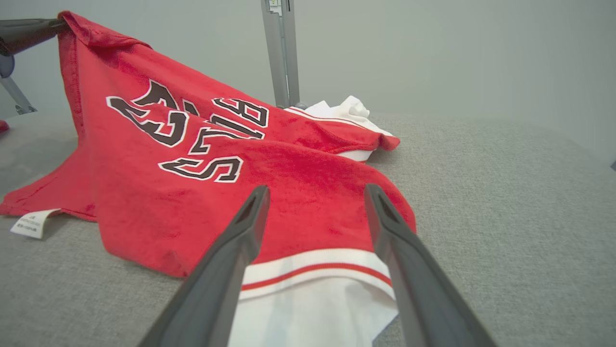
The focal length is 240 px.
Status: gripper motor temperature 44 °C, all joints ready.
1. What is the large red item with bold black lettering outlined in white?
It is a piece of red fabric that looks like a sports jersey.
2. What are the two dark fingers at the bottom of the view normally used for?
They are used for gripping and picking up objects.
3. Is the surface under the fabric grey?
Yes, the surface under the fabric is grey.
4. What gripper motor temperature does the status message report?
44 °C
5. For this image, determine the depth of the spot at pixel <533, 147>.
around 27.9 cm
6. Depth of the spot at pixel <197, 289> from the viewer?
around 6.2 cm
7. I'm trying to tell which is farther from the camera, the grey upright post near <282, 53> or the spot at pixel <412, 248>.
the grey upright post near <282, 53>
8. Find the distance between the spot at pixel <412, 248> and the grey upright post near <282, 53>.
around 49.0 cm
